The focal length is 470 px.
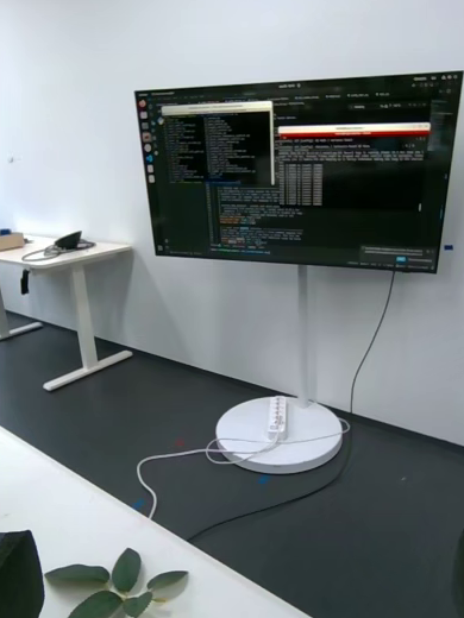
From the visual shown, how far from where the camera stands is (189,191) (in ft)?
5.852

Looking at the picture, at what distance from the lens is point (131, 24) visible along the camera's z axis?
2.079 m

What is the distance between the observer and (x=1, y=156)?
2993 mm

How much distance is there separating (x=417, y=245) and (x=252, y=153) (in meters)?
0.650

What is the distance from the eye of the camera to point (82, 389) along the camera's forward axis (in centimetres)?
244.8

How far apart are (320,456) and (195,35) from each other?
5.779ft

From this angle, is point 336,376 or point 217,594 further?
point 336,376

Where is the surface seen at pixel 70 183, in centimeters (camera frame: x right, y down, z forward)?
(-92.1, -71.8, 268.2)

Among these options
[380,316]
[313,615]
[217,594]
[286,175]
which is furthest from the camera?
[380,316]

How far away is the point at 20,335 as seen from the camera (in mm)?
3225

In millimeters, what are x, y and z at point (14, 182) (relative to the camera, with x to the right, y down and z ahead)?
(-1389, -812, 2998)

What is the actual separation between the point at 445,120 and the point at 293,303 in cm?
92.0

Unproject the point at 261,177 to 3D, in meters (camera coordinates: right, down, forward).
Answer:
(0.105, -0.469, 1.673)

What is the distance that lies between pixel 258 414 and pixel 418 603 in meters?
0.972

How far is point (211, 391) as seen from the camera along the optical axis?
236.8 cm

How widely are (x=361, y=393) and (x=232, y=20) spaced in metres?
1.593

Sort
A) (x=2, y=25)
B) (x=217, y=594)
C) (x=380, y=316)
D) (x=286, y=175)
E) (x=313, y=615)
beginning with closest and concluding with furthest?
(x=217, y=594) → (x=313, y=615) → (x=286, y=175) → (x=380, y=316) → (x=2, y=25)

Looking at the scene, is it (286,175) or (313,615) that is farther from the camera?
(286,175)

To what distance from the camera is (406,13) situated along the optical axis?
1473mm

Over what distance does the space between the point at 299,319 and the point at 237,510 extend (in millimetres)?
816

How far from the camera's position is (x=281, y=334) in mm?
2138

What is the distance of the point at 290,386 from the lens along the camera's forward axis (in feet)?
7.230

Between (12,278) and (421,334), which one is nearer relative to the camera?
(421,334)
